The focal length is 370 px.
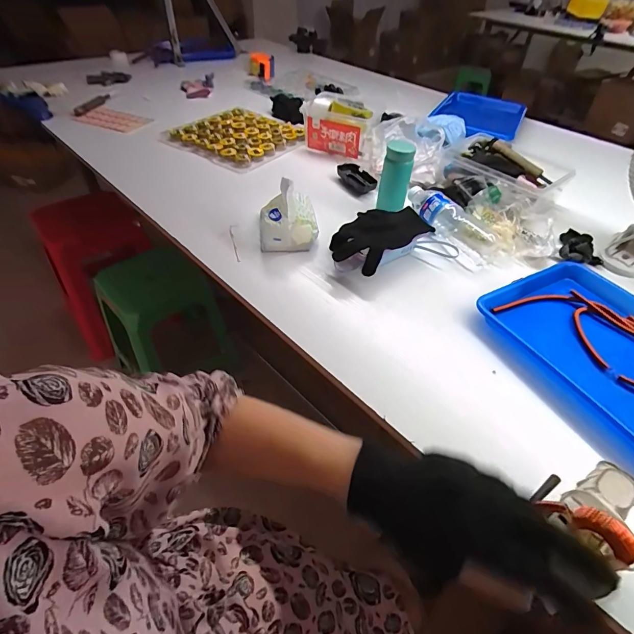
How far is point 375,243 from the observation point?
0.60 meters

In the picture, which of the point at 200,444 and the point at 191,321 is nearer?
the point at 200,444

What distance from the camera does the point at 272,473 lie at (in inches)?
13.46

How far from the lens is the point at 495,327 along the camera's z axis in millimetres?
570

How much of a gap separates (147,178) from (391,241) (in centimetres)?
89.3

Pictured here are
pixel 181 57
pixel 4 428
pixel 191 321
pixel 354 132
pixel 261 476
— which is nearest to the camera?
pixel 4 428

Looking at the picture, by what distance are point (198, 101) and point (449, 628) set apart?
5.244ft

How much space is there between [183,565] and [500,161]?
3.119 ft

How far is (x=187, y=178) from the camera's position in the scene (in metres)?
1.08

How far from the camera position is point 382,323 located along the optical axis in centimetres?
64.4

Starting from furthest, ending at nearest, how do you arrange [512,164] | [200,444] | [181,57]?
[181,57] → [512,164] → [200,444]

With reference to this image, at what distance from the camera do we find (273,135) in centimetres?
101.9

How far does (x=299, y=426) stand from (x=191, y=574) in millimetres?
237

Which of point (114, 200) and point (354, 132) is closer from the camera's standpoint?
point (354, 132)

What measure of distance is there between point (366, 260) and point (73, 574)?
51.0 cm

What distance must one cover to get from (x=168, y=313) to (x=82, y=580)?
0.96 meters

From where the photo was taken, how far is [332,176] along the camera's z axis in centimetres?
90.4

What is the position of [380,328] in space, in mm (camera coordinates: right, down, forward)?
(110, 21, 646)

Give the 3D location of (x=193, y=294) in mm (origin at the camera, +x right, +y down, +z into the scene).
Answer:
(-347, -64, 1052)

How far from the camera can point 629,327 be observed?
1.856 ft

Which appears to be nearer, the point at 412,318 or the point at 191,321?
the point at 412,318

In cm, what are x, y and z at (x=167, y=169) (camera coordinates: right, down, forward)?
(-42.7, -42.2, 106.9)

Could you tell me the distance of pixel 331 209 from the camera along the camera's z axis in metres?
0.85
